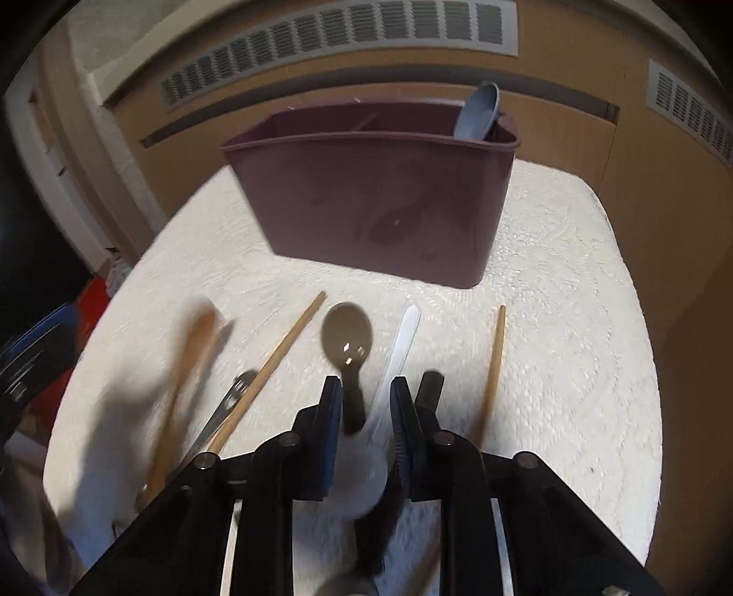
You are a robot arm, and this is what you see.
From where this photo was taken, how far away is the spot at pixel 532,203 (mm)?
Roughly 236 mm.
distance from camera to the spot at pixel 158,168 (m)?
Roughly 0.465 m.
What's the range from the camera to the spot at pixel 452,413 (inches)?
Roughly 5.5 in.
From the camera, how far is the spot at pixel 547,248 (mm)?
Roughly 198 mm.
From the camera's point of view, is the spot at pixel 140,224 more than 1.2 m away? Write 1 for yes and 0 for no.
0
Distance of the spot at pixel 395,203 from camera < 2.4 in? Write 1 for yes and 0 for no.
0
